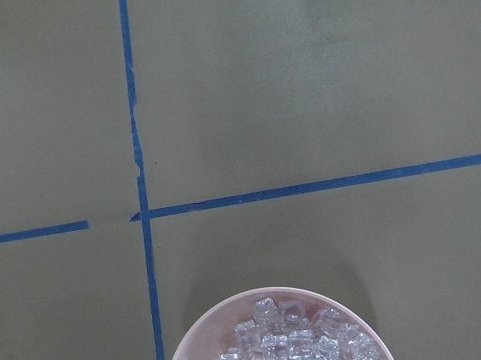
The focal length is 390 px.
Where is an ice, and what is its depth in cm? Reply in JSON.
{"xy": [300, 340], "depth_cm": 37.8}
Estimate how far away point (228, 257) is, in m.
0.43
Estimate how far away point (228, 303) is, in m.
0.33
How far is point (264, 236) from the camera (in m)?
0.43
